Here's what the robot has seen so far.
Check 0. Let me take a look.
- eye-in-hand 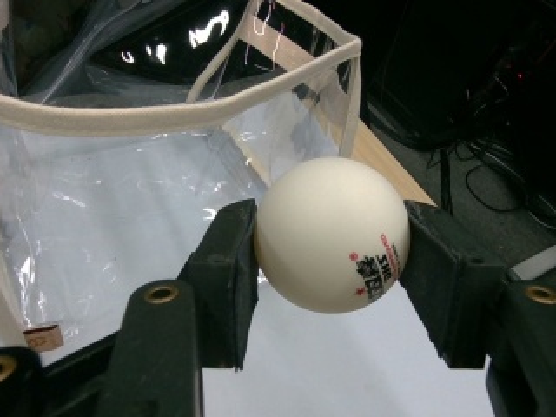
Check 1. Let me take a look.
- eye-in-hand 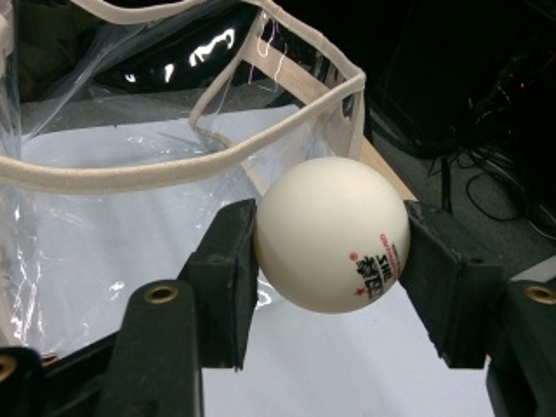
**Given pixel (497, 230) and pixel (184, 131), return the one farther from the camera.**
pixel (497, 230)

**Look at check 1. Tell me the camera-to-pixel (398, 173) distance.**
around 1.54 metres

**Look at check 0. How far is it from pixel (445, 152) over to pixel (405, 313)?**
around 1.47 metres

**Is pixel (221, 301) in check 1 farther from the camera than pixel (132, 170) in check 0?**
no

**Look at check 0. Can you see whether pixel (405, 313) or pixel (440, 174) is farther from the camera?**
pixel (440, 174)

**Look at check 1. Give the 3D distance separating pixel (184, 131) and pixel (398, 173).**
around 1.25 metres

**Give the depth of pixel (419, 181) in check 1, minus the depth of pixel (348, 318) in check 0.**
1.20 metres

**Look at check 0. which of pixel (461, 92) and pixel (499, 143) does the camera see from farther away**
pixel (499, 143)

